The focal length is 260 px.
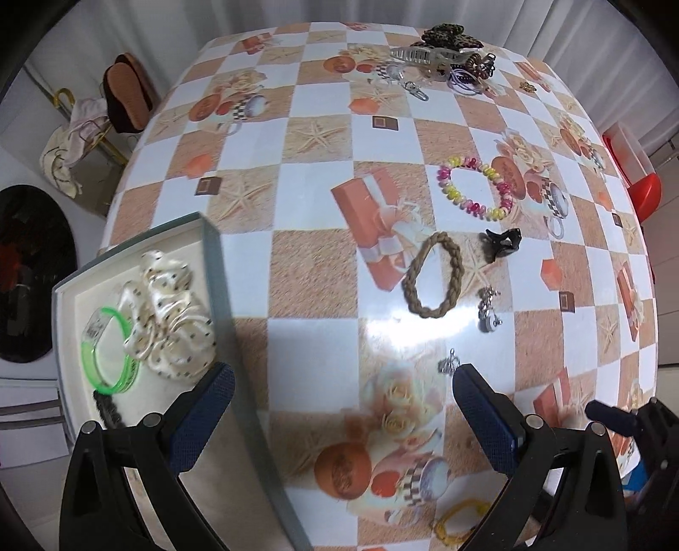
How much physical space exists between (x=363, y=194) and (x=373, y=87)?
0.158 m

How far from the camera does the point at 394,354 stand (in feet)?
0.574

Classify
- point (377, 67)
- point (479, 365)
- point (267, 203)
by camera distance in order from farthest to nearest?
1. point (377, 67)
2. point (267, 203)
3. point (479, 365)

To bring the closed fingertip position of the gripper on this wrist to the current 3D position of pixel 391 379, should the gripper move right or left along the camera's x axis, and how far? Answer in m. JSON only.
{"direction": "right", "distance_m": 0.034}

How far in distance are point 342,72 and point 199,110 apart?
0.588 ft

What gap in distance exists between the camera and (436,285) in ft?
0.606

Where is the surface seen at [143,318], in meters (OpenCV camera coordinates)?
(-0.131, 0.020, 0.135)

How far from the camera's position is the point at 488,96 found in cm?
23.8

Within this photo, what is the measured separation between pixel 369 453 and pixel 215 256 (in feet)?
0.590

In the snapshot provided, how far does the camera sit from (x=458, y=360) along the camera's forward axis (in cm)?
17.3

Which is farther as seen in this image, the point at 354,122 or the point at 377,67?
the point at 377,67

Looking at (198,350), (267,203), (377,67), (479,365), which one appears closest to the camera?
(198,350)

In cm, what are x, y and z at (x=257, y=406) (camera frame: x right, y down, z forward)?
(-6.0, 8.3, 16.6)

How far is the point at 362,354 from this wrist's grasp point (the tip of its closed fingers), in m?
0.048

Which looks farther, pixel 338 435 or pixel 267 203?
pixel 267 203

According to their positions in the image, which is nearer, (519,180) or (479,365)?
(479,365)

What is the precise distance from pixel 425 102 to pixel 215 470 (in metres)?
0.406

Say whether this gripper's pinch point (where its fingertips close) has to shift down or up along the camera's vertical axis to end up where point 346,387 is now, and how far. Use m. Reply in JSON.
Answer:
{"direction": "down", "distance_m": 0.032}

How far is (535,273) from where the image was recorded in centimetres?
18.7

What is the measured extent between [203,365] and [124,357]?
10.4 cm

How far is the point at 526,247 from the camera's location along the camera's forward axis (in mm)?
191

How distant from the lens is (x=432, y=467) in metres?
0.156

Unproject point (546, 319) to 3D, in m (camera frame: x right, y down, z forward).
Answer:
(0.180, 0.027, 0.178)

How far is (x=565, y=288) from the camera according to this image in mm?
184

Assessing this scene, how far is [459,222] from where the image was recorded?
0.195 m

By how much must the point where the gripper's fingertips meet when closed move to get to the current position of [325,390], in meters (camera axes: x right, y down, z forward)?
(-0.011, 0.035, 0.039)

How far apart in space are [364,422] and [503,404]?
11.6cm
